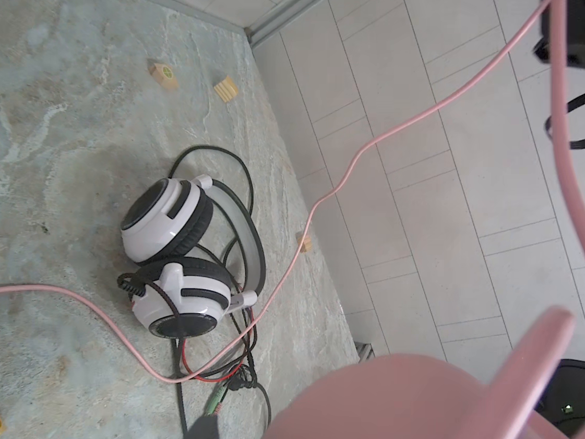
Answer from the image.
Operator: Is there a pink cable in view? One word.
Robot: Yes
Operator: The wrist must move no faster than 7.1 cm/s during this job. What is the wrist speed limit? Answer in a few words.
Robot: 7.1 cm/s
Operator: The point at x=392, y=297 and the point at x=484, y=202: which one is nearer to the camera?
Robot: the point at x=484, y=202
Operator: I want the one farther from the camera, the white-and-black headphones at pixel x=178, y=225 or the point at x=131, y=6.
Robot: the point at x=131, y=6
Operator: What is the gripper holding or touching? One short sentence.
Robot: The gripper doesn't appear to be holding or touching anything.
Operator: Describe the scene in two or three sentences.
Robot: A white-and-black headset with a tangled dark cable lies on a mottled grey-green surface, with a few small wooden blocks scattered nearby. A pale tiled area lies beyond the edge of the surface. A pink cable runs across the view, and a pink part fills the bottom of the frame.
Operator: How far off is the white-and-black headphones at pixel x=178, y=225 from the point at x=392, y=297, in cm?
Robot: 60.7 centimetres
